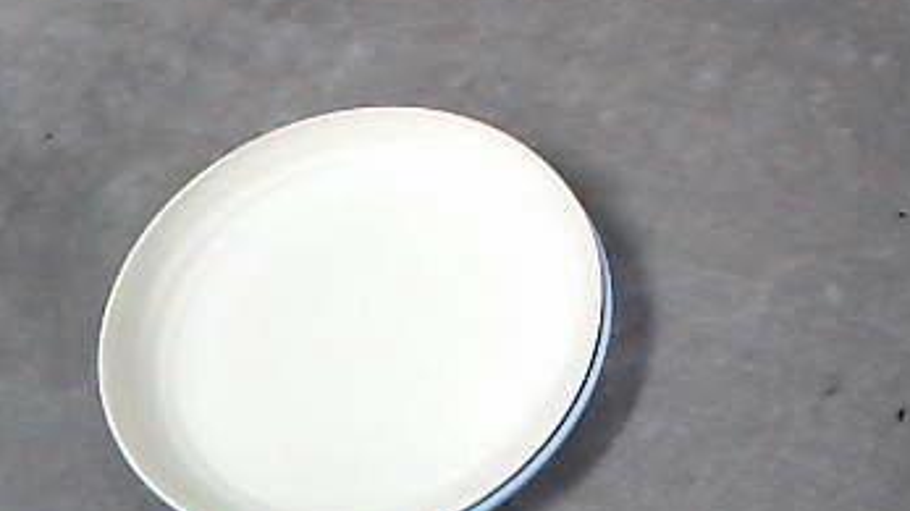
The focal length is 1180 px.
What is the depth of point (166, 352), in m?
0.495
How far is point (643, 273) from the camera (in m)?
0.470
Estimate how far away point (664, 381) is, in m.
0.442
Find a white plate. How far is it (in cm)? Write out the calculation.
Pixel: (357, 321)
Edges: (178, 509), (534, 154)
Size in the image = sqrt((534 - 178)**2 + (509 - 154)**2) = 503 px
Physical size ~ 19.8 cm
Distance from the camera = focal length * physical size / size in the image = 1180 * 19.8 / 503 = 46.4 cm
